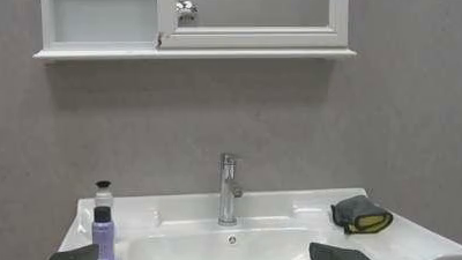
> is the towel over 20 cm wide
No.
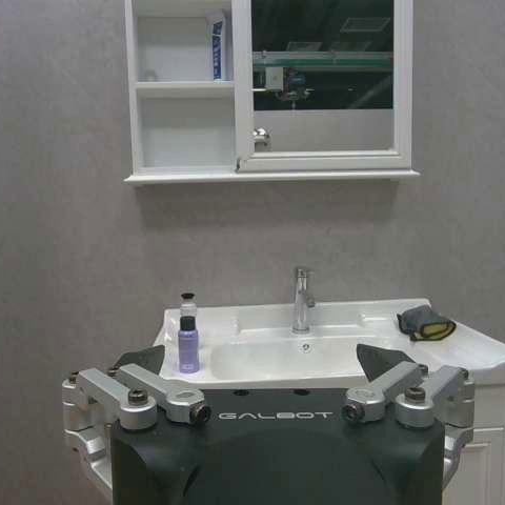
> is the dark towel over 30 cm wide
No.
